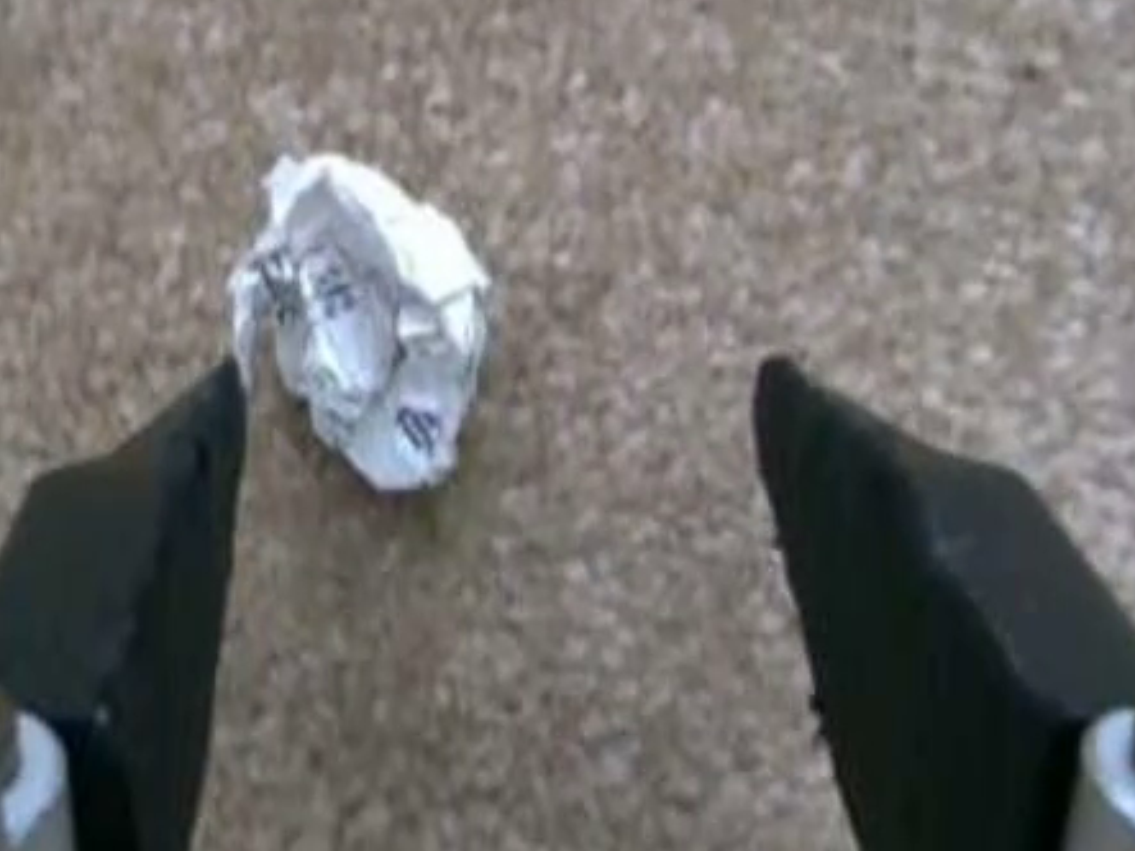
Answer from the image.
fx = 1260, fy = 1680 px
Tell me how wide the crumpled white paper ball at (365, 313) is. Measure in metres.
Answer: 0.032 metres
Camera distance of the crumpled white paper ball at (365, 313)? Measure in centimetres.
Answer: 14.8 centimetres
